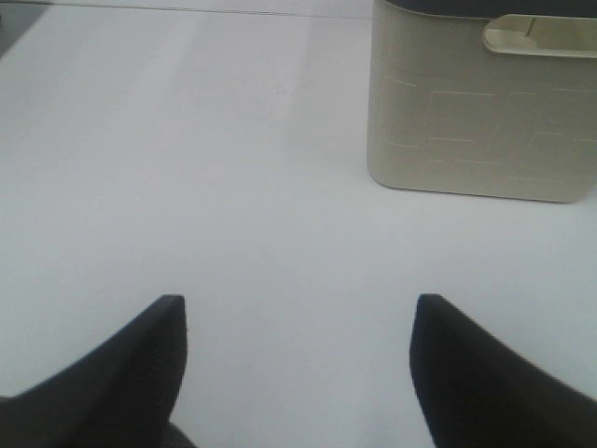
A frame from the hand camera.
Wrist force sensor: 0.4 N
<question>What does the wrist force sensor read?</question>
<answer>The wrist force sensor reads 0.4 N.</answer>
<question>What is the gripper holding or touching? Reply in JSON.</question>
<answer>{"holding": null, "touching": null}</answer>
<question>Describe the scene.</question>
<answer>A beige, box-like object with a dark upper part and a pale handle-like piece stands at the upper right, cut off by the frame. The white surface around it is mostly empty. Two dark gripper fingers reach in from the bottom edge.</answer>
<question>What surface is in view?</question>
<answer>A plain white tabletop</answer>
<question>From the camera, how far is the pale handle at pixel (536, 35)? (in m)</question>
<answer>0.55 m</answer>
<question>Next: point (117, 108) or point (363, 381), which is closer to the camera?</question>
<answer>point (363, 381)</answer>
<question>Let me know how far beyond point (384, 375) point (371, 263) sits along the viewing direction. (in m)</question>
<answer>0.06 m</answer>
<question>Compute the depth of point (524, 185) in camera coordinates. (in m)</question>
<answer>0.43 m</answer>
